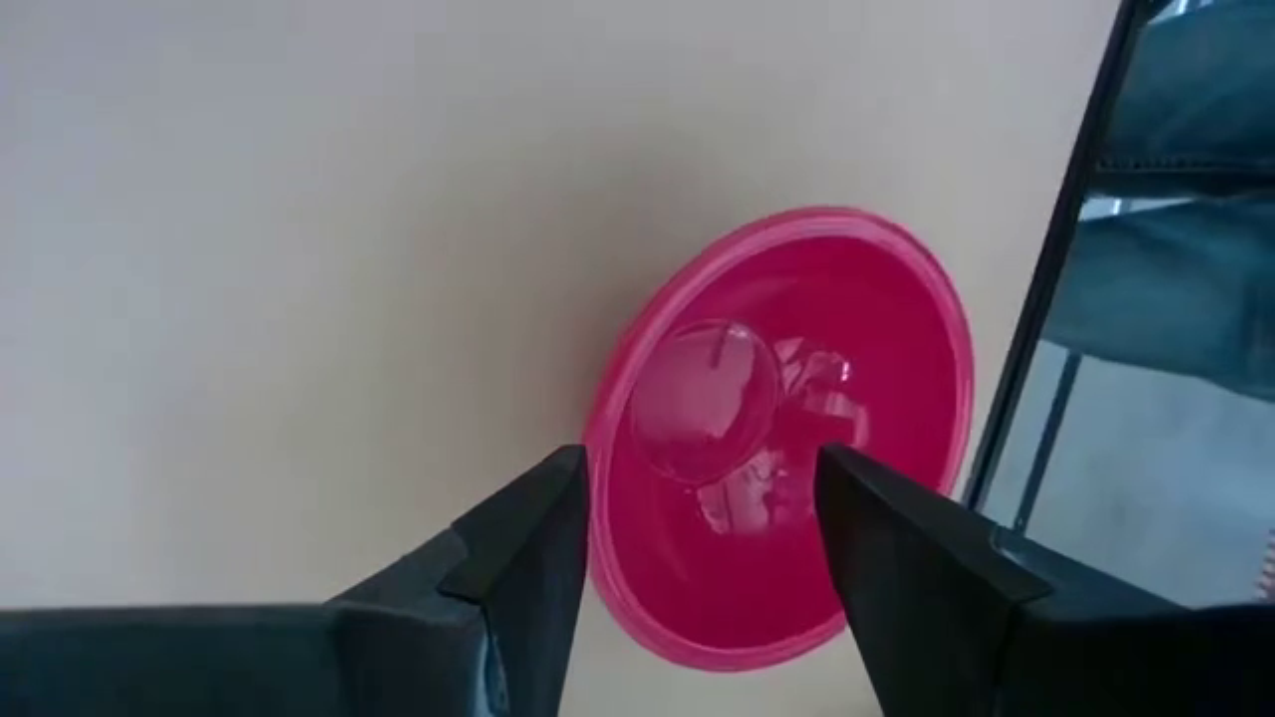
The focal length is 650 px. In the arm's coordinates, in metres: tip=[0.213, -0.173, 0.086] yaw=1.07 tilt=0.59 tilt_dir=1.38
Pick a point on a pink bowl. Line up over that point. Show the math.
Pink bowl: pixel (793, 349)
Going straight down, the gripper lands at: (523, 391)
Offset right in the picture: about 0.059 m
Offset up in the picture: about 0.012 m
Picture right, in the arm's axes = (cos(yaw), sin(yaw)) = (cos(1.07), sin(1.07)) = (0.480, 0.877)
Picture up, in the arm's axes = (-sin(yaw), cos(yaw)) = (-0.877, 0.480)
Move = offset right * picture right + offset up * picture up = 0.059 * (0.480, 0.877) + 0.012 * (-0.877, 0.480) = (0.018, 0.058) m
Target = tip + move = (0.213, -0.173) + (0.018, 0.058) = (0.231, -0.115) m
Distance to move = sqrt(0.018^2 + 0.058^2) = 0.061 m
Lined up before moving (within 0.02 m)? 0.061 >= 0.02, so no
